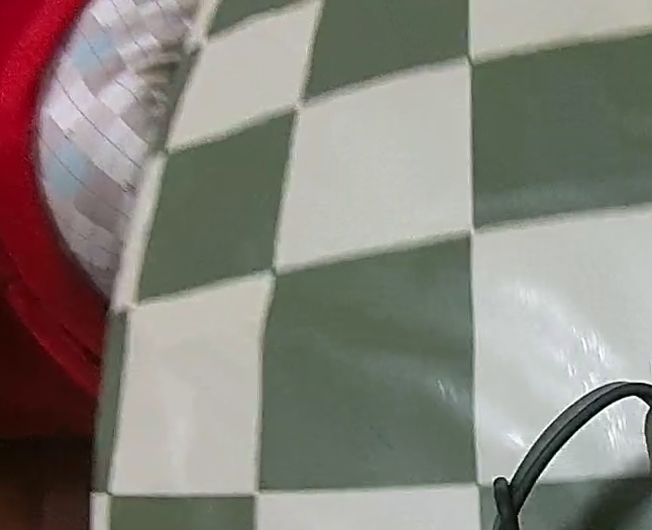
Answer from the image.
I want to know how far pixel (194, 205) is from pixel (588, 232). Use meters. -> about 0.171 meters
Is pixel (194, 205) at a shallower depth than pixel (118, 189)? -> yes
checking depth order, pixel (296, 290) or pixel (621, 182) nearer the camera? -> pixel (621, 182)
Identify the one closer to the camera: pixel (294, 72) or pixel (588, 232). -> pixel (588, 232)
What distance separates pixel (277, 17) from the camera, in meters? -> about 0.317 meters
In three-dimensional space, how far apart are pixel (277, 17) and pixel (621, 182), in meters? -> about 0.212 meters
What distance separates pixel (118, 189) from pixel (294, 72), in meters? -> about 0.133 meters
